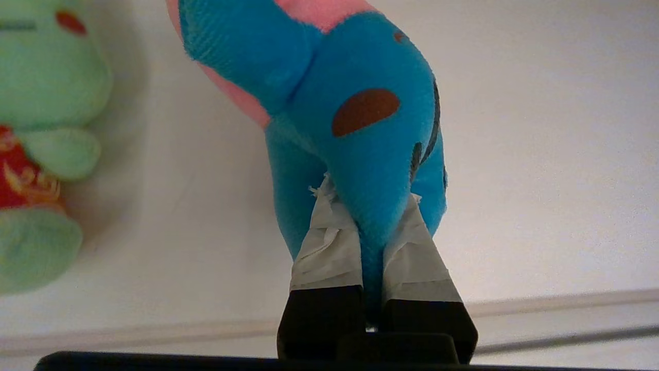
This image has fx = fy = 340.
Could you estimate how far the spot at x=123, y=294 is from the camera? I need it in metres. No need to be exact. 0.20 metres
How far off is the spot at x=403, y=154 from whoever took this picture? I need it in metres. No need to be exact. 0.11 metres
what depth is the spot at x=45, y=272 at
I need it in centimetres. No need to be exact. 17 centimetres
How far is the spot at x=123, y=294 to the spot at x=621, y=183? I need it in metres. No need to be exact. 0.41 metres
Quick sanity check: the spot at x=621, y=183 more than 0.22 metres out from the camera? Yes
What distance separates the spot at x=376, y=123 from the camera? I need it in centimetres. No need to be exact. 11 centimetres
